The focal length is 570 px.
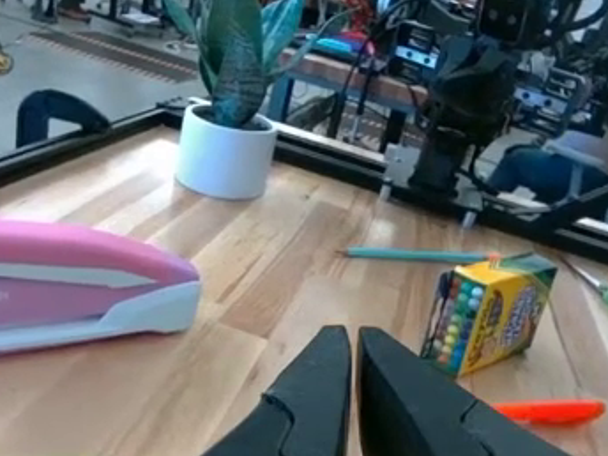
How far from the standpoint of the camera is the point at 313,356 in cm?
9.0

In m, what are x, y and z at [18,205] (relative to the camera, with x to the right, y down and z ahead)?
(-0.243, -0.018, 0.490)

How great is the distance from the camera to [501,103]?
626 millimetres

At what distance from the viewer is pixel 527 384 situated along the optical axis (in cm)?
42.4

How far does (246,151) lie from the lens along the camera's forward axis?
1.957 ft

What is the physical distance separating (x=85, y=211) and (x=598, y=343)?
477 millimetres

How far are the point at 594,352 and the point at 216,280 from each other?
334 mm

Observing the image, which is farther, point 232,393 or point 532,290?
point 532,290

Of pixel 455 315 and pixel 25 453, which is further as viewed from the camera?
pixel 455 315

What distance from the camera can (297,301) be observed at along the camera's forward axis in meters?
0.458

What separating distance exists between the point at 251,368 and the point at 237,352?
1.8 cm

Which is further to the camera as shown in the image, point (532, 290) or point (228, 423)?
point (532, 290)

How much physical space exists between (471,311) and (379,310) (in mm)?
101

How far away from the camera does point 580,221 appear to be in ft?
2.478

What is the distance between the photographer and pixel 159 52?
5.561m

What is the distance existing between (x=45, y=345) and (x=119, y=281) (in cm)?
5.5

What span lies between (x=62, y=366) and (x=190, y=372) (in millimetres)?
73

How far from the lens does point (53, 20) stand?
552.2 cm

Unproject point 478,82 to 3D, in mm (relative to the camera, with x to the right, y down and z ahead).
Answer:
(182, -151, 602)

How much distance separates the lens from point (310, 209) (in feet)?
2.109

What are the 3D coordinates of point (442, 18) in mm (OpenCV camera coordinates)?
(161, -241, 671)

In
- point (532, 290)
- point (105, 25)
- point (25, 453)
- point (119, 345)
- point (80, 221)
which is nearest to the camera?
point (25, 453)

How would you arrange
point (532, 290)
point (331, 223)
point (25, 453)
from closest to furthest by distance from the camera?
point (25, 453), point (532, 290), point (331, 223)
